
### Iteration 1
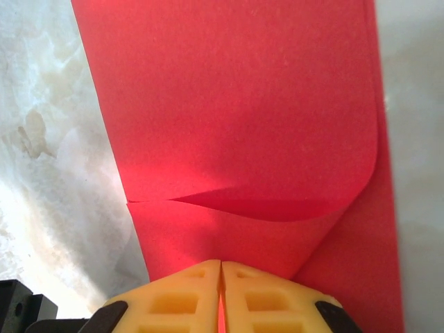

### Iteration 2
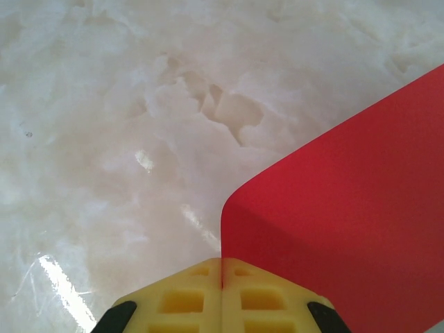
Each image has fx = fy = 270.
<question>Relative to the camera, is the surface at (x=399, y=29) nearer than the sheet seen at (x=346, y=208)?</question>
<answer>no</answer>
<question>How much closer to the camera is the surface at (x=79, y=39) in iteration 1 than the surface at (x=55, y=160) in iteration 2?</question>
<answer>0.055 meters</answer>
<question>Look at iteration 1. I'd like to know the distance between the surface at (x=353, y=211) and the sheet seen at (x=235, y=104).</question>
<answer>0.038 meters</answer>
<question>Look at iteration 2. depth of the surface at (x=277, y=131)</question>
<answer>0.158 meters</answer>
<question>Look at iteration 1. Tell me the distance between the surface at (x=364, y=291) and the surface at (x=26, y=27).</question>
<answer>0.170 meters</answer>
